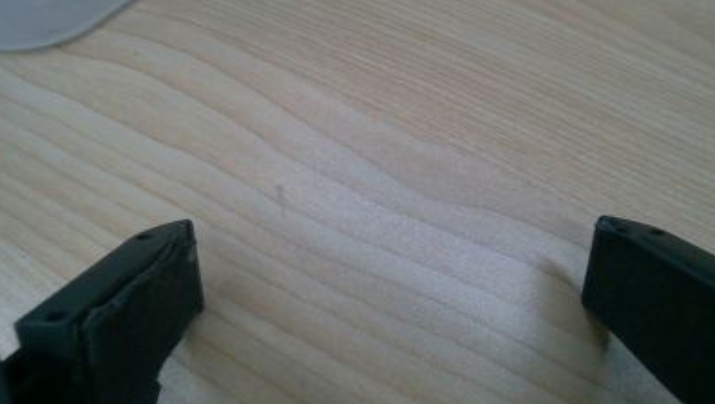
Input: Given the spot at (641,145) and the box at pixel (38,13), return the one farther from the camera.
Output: The box at pixel (38,13), I'd say.
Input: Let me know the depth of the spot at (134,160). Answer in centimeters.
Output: I'd estimate 11.5 cm.
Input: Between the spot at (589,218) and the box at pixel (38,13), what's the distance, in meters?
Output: It's about 0.195 m.
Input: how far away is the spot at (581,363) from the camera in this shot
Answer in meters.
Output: It's roughly 0.091 m from the lens.
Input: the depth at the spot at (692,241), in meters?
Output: Looks like 0.105 m.
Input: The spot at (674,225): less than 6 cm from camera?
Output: No.
